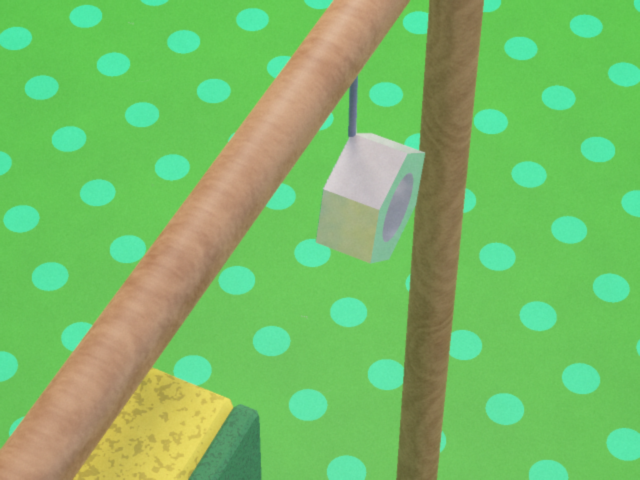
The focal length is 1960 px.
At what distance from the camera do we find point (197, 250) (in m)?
0.45

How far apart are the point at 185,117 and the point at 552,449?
30.1cm

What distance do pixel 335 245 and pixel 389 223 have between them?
2.2cm

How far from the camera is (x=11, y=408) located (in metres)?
1.01

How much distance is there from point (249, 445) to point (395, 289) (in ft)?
1.99

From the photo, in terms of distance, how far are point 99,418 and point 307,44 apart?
0.12 m

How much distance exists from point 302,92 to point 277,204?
615 millimetres

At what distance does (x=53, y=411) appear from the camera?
420 mm

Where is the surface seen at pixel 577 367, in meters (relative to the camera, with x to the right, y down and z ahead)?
(0.134, 0.067, 1.026)

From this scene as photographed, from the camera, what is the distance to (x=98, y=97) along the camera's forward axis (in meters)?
1.15

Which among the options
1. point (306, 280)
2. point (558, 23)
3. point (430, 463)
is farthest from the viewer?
point (558, 23)

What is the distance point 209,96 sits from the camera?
1.15 metres

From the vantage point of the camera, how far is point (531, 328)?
1.04 metres

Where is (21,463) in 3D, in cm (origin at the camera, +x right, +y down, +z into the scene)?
(-6.2, 4.7, 41.1)

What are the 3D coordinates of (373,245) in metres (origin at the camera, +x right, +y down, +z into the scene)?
(0.015, 0.002, 0.536)

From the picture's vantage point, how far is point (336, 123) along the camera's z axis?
44.72 inches

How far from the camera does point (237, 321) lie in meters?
1.04

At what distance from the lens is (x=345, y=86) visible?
0.49 m

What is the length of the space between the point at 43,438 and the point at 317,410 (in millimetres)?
596

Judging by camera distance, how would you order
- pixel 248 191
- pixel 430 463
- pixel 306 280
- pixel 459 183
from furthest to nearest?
1. pixel 306 280
2. pixel 430 463
3. pixel 459 183
4. pixel 248 191

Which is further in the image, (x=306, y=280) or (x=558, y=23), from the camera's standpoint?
(x=558, y=23)

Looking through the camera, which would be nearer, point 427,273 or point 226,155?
point 226,155
